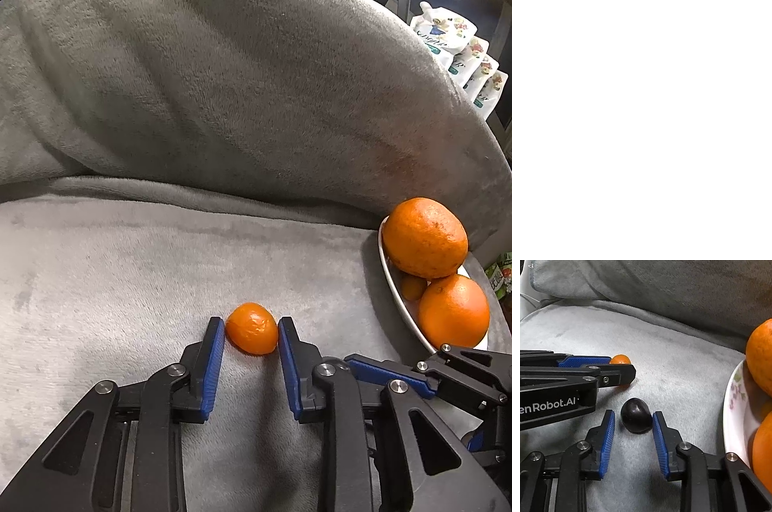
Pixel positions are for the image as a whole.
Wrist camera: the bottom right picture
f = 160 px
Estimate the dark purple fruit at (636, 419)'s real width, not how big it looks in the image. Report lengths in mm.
23 mm
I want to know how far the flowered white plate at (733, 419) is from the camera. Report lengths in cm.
9.4 cm
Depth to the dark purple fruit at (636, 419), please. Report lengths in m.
0.113 m
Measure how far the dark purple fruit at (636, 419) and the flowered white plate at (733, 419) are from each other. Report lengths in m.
0.073 m
